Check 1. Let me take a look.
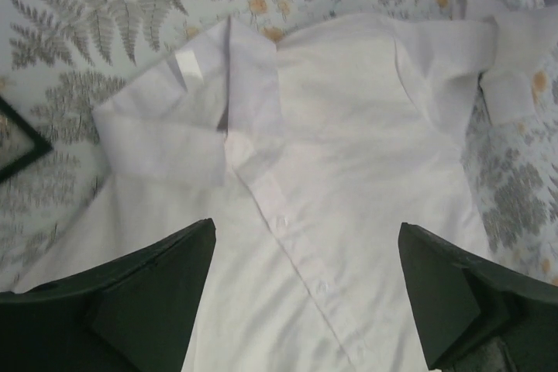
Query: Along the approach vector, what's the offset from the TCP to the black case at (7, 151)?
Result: 95 mm
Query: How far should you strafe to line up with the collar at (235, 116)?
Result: left by 68 mm
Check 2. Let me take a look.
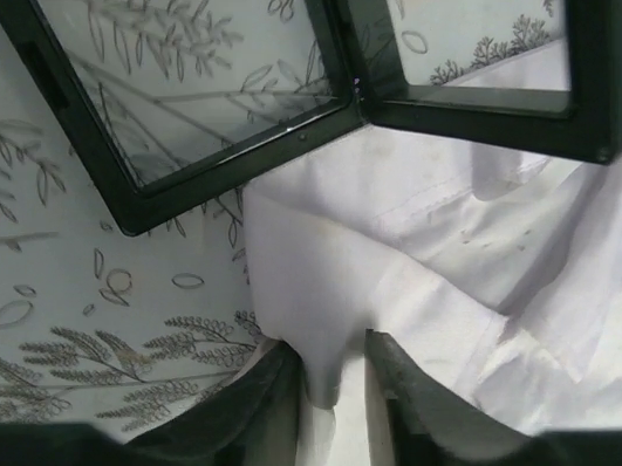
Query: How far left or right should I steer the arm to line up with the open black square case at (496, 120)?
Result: right by 28 mm
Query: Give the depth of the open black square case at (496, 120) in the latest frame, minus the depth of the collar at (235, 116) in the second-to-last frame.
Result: -230 mm
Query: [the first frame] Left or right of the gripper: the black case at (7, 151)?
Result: left
